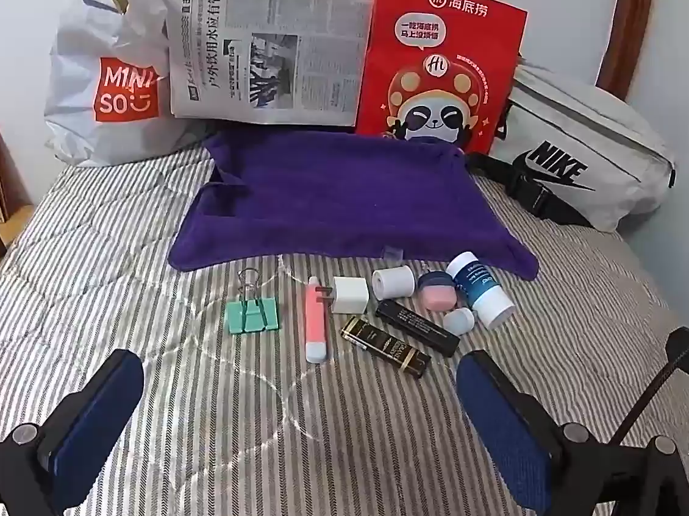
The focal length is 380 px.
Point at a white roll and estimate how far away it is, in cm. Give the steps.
Location: (393, 281)
Endpoints: (371, 285), (415, 280)
Span in pixels = sqrt((415 - 371)^2 + (285 - 280)^2) = 44 px
True span ≈ 4.0 cm
Distance from the camera = focal length * true span / span in pixels = 380 * 4.0 / 44 = 34.5 cm
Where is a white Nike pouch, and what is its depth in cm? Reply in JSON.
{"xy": [582, 146], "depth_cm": 43.2}
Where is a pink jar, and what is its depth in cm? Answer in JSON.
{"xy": [437, 293], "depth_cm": 33.1}
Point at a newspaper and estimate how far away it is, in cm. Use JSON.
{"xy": [265, 55], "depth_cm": 44.7}
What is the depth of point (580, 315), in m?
0.337
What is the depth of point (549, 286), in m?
0.367
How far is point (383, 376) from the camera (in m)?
0.281
